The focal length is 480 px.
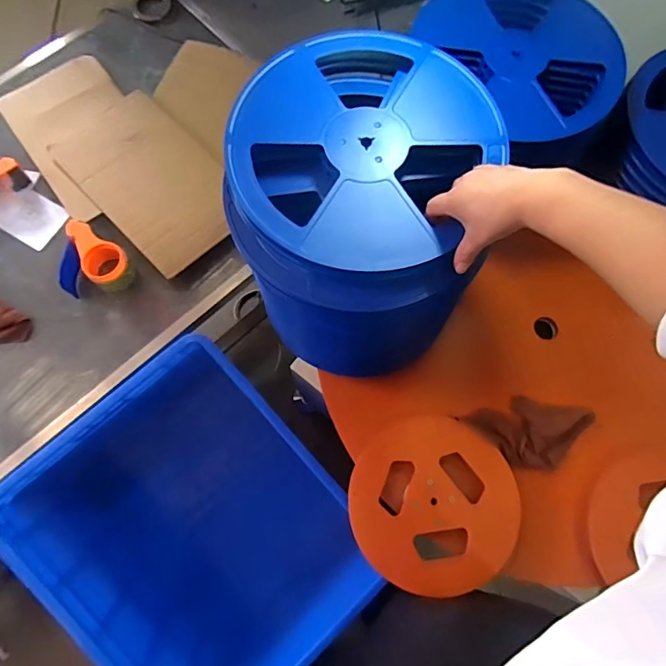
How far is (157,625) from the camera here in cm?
99.5

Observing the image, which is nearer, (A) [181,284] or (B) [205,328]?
(A) [181,284]

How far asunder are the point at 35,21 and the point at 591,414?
231.8 cm

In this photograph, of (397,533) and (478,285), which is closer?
(397,533)

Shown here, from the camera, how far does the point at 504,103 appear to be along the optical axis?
0.717 meters

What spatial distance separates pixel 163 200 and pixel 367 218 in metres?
0.655

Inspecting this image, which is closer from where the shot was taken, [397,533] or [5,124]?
[397,533]

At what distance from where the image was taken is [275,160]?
561mm

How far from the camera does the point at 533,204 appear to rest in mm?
404

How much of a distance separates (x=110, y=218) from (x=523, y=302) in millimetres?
847

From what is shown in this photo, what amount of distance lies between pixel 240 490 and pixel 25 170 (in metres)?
0.859

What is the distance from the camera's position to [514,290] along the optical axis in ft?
3.051

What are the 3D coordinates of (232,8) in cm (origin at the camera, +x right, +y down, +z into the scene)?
(-39.4, -127.0, 186.5)

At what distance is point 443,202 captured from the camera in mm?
495

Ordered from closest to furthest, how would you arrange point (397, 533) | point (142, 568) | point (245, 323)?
point (397, 533) < point (142, 568) < point (245, 323)

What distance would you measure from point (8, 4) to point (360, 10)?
4.391ft

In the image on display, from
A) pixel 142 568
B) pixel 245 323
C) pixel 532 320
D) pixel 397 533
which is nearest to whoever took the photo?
pixel 397 533

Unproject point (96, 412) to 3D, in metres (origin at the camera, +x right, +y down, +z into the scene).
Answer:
(-0.430, 0.145, 0.868)

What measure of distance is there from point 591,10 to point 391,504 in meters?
0.885

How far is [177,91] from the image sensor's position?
1076 mm

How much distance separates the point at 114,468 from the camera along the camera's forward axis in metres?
1.057

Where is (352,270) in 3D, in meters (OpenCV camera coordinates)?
(0.022, -0.068, 0.522)

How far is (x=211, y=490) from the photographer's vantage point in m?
1.148
